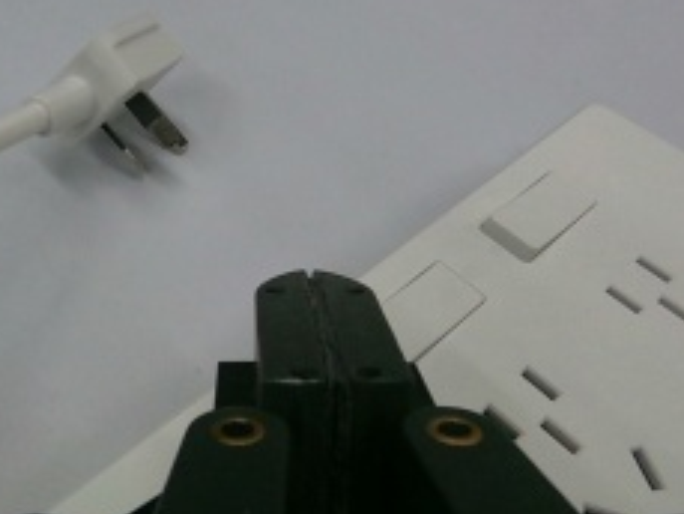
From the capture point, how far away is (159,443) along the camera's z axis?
11.6 centimetres

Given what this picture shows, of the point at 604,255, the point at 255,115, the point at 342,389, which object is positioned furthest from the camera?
the point at 255,115

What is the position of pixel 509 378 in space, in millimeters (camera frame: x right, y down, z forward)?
(33, 24, 134)

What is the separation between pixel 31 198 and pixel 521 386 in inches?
5.53

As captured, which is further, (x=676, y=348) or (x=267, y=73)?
(x=267, y=73)

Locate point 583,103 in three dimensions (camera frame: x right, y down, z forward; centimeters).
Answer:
(7.9, -5.1, 23.1)

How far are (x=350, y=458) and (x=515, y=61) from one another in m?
0.199

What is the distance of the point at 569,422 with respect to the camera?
129 mm

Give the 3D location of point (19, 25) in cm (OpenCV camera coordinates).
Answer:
(-11.9, -8.6, 22.9)

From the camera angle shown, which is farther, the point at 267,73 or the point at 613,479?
the point at 267,73

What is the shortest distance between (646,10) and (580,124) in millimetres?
116

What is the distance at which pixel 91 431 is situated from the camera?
5.50 inches

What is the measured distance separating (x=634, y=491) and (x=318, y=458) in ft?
0.240

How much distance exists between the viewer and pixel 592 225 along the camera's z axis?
16.2 centimetres

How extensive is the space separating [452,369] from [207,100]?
0.129m

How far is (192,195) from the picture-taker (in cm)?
18.7

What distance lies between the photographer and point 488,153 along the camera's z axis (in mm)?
212

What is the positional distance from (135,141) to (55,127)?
0.136 feet

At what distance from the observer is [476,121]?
0.723 feet

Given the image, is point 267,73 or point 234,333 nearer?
point 234,333

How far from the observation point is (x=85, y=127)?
0.170 m

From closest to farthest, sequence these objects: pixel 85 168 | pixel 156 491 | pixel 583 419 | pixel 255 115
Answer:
pixel 156 491 → pixel 583 419 → pixel 85 168 → pixel 255 115

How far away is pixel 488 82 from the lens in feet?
0.766
